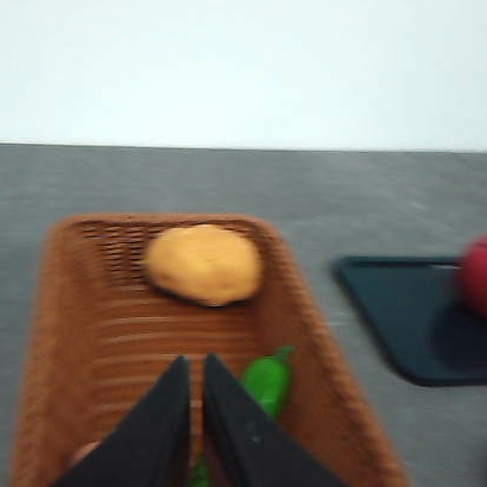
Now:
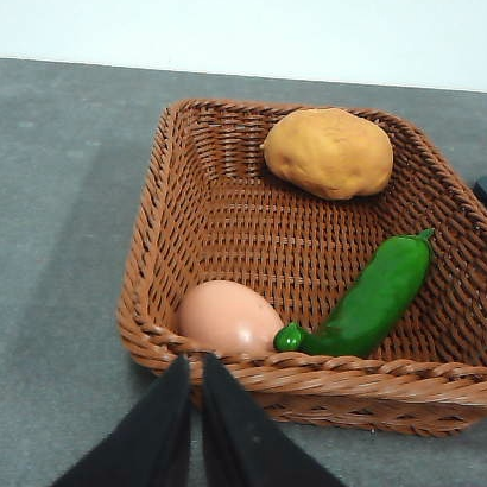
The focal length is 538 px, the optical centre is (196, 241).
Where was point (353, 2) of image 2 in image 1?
[227, 80]
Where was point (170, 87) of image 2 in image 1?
[60, 167]
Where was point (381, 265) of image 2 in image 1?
hidden
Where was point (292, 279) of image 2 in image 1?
hidden
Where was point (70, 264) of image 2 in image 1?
out of view
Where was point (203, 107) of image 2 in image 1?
[85, 224]
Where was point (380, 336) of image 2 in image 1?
hidden
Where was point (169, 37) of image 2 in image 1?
[56, 114]
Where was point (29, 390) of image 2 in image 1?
out of view
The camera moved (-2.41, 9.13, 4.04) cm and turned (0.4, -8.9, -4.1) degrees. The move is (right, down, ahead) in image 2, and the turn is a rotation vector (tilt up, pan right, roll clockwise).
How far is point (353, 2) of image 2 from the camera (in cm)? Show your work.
Match in image 1: (227, 80)
Lens distortion: small
Corrected for the turn = (227, 80) rotated by (-0.4, 8.9, 4.1) degrees = (324, 86)
Disparity in y = 86 − 2 = 84 px
Pixels from centre = 86 − 241 = -155 px
Depth = (focal length × move down − pixels from centre × move ahead) ÷ disparity = (538 × 9.13 − (-155) × 4.04) ÷ 84 = (4911.94 − (-626.2)) ÷ 84 = 5538.14 ÷ 84 = 65.9 cm
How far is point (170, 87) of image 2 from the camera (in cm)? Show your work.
Match in image 1: (60, 167)
Lens distortion: small
Corrected for the turn = (60, 167) rotated by (-0.4, 8.9, 4.1) degrees = (152, 166)
Disparity in y = 166 − 87 = 79 px
Pixels from centre = 166 − 241 = -75 px
Depth = (focal length × move down − pixels from centre × move ahead) ÷ disparity = (538 × 9.13 − (-75) × 4.04) ÷ 79 = (4911.94 − (-303)) ÷ 79 = 5214.94 ÷ 79 = 66.0 cm
